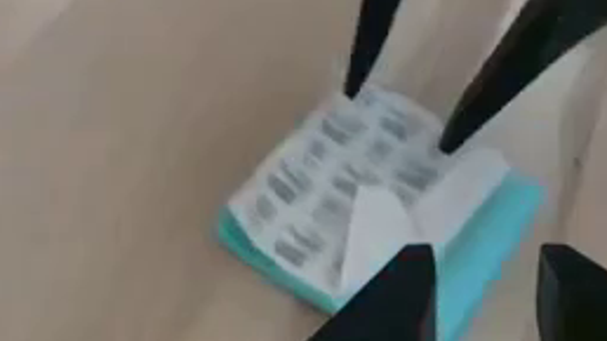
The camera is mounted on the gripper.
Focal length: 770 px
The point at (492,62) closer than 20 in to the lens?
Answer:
yes
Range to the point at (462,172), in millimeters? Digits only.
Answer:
252
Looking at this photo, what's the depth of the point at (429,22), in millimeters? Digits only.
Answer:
292
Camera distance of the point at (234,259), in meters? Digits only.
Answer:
0.225
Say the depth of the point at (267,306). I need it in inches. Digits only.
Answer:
8.6
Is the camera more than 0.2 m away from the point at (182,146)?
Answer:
yes
